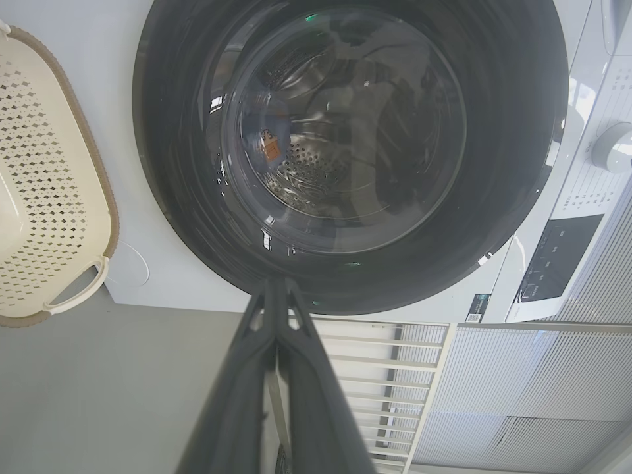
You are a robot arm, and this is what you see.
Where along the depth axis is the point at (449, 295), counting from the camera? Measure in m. 0.495 meters.
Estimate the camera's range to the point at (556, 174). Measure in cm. 38.5 centimeters.
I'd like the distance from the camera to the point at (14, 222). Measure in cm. 39.8 centimeters.
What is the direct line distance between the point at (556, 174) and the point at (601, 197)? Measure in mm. 72 millimeters.
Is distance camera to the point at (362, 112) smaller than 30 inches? Yes.
